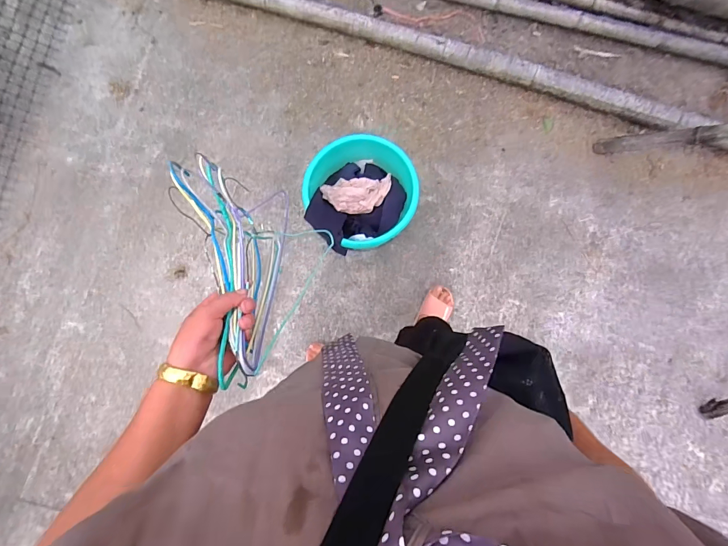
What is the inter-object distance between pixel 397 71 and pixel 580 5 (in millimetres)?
837

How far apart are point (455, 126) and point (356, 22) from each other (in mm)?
555

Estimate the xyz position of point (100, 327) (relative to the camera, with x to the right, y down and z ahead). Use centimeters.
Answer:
(-102.3, 21.0, 142.6)

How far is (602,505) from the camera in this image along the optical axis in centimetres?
19.8

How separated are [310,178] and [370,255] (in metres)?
0.420

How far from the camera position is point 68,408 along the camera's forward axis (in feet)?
4.657

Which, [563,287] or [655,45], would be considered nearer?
[563,287]

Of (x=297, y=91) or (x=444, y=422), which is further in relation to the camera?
(x=297, y=91)

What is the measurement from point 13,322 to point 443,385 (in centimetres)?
181.3

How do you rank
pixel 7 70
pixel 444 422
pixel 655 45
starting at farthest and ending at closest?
pixel 655 45
pixel 7 70
pixel 444 422

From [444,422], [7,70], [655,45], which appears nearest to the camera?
[444,422]

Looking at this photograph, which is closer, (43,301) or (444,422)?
(444,422)

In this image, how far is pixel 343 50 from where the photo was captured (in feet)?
4.991

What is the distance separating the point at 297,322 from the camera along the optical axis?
1425 mm

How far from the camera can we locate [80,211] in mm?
1416

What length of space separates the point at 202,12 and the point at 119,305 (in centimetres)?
122.8

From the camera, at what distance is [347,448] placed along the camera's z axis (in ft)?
0.810

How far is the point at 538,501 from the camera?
199 mm

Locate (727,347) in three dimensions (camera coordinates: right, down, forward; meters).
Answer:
(1.401, 0.287, 1.479)

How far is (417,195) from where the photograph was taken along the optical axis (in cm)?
112.4

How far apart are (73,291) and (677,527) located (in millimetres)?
1792

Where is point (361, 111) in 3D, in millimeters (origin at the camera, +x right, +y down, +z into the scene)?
(-11, -657, 1509)

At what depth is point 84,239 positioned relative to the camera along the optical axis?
141.9cm
